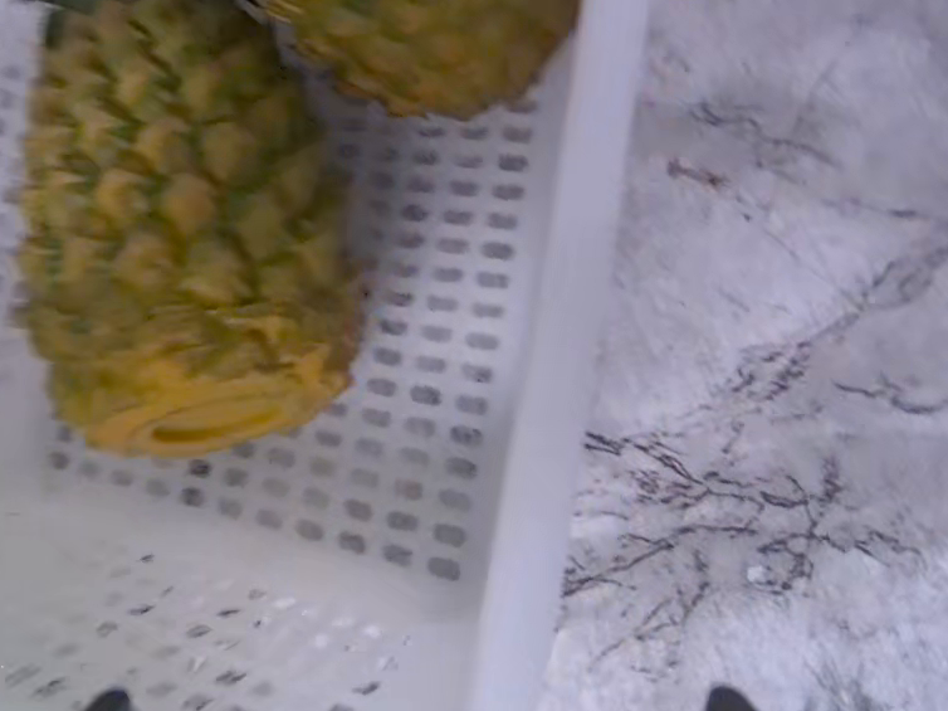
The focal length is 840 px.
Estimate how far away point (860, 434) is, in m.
0.23
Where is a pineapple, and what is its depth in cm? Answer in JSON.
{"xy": [184, 259], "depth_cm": 21.5}
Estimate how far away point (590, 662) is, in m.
0.24
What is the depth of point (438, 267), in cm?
29.1
